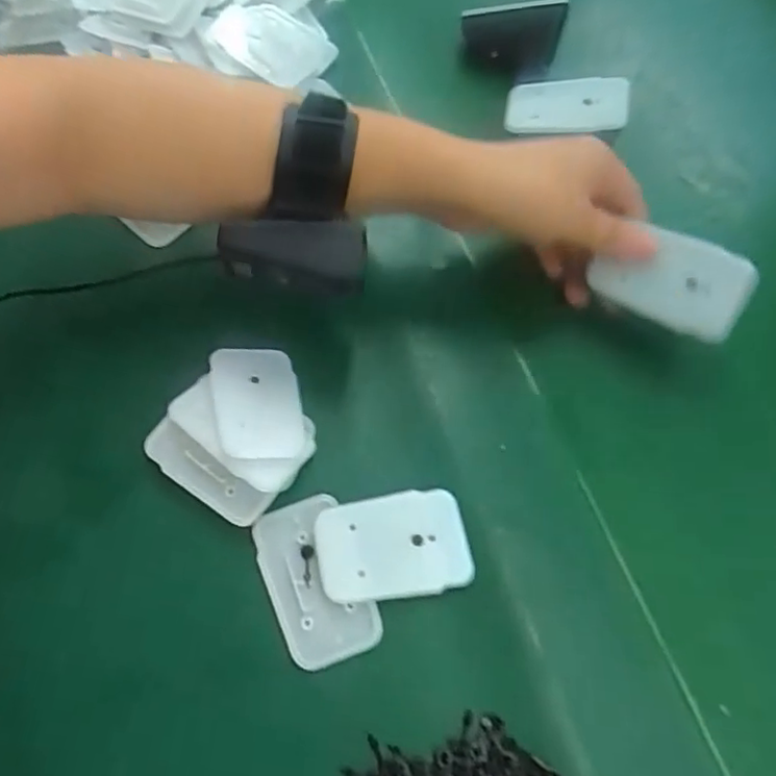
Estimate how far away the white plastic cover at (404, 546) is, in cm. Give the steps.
Edge pixels: (318, 564), (467, 535)
Physical size ≈ 7.1 cm
Size in pixels = √((467 - 318)² + (564 - 535)²) = 152 px
Focal length ≈ 650 px
Depth = focal length × physical size / size in pixels = 650 × 7.1 / 152 = 30.4 cm
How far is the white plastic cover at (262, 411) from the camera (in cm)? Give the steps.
Edge pixels: (256, 349), (256, 460)
Physical size ≈ 5.6 cm
Size in pixels = 460 - 349 = 111 px
Depth = focal length × physical size / size in pixels = 650 × 5.6 / 111 = 32.8 cm
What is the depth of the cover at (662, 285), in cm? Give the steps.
Edge pixels: (591, 263), (735, 326)
Physical size ≈ 7.9 cm
Size in pixels = √((735 - 591)² + (326 - 263)²) = 157 px
Depth = focal length × physical size / size in pixels = 650 × 7.9 / 157 = 32.7 cm
